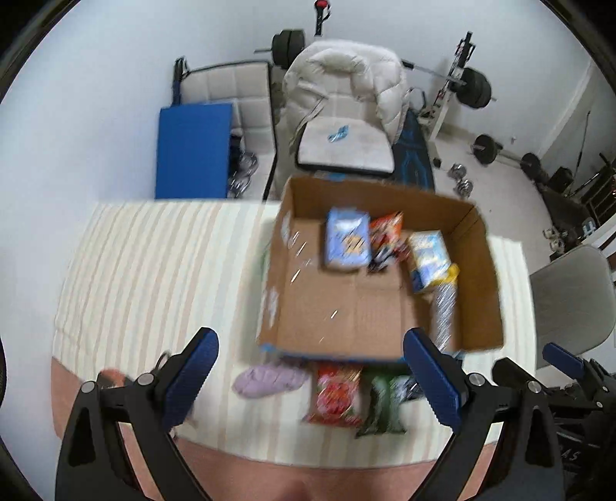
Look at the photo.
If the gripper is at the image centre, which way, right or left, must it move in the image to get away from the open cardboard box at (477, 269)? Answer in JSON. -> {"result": "left"}
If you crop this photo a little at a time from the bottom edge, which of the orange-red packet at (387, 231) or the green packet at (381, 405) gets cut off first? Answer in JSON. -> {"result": "the green packet"}
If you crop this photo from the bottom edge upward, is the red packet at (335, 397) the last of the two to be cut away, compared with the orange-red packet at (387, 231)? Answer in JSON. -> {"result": "no"}
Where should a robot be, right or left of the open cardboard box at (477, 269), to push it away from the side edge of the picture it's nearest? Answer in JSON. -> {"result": "right"}
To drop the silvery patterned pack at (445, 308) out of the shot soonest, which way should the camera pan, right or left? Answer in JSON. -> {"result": "left"}
